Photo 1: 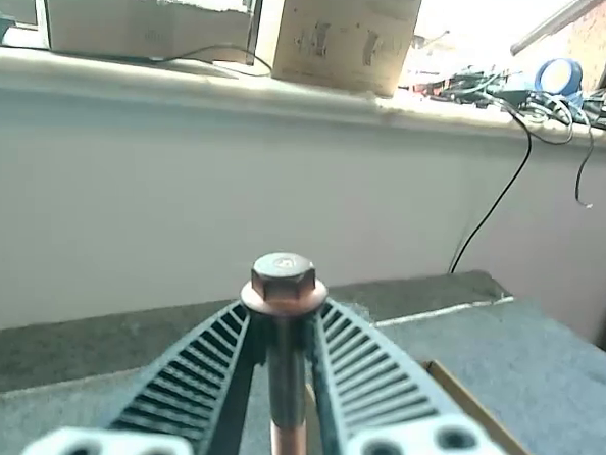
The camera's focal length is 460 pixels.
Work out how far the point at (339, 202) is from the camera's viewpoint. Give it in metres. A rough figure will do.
The camera is 0.62m from the point at (339, 202).

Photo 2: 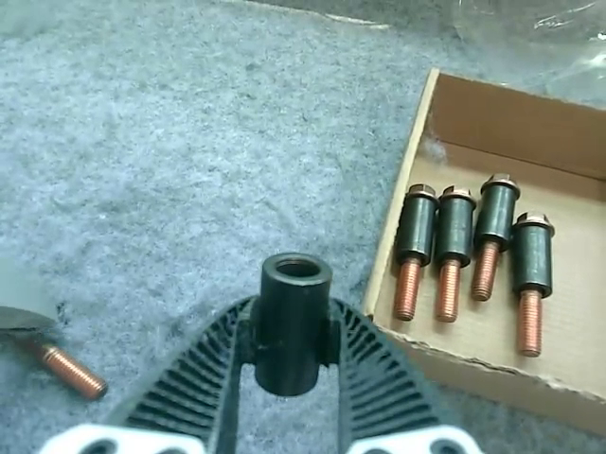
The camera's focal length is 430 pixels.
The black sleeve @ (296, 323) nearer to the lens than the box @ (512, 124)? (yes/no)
yes

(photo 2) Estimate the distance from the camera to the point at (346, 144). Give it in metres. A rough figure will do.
It's about 0.27m away.

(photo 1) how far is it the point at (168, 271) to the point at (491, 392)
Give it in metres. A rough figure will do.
Just about 0.39m.

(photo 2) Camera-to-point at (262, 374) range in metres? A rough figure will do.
Roughly 0.12m from the viewpoint.

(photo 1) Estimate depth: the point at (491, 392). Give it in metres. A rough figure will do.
Looks like 0.52m.

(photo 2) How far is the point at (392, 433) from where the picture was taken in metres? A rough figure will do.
Its depth is about 0.08m.

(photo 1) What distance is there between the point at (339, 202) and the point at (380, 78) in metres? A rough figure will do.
~0.17m

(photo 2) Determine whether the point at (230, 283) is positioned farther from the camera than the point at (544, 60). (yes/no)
no

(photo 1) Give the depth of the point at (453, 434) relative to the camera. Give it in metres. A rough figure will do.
About 0.08m.

